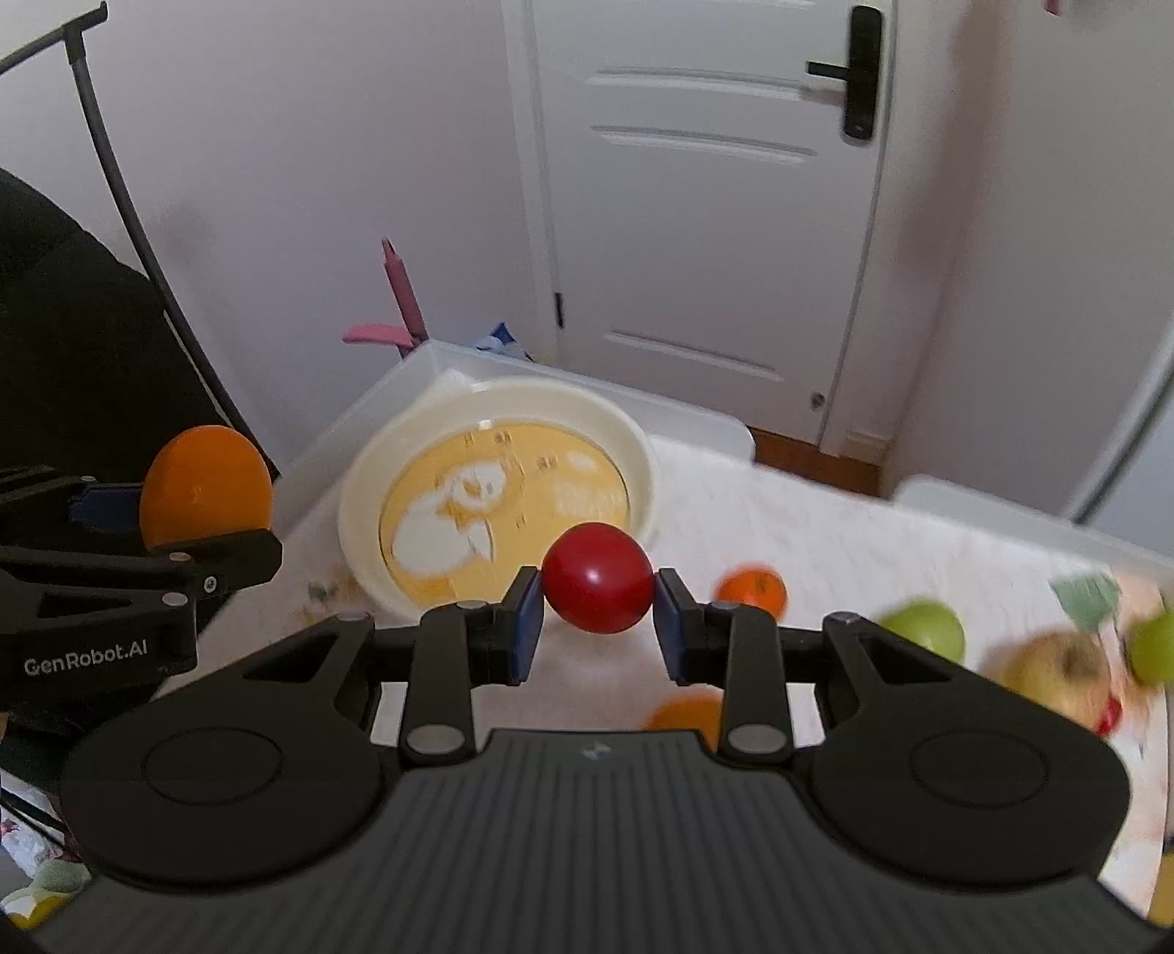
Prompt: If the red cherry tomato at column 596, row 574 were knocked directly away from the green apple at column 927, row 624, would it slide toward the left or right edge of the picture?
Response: Left.

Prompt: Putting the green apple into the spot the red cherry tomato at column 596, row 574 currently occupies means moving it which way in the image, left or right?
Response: Left.

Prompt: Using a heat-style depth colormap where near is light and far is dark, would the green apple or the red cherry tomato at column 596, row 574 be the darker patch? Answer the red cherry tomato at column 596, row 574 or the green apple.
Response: The green apple.

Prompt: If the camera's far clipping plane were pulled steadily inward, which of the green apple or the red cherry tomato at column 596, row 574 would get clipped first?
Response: The green apple.

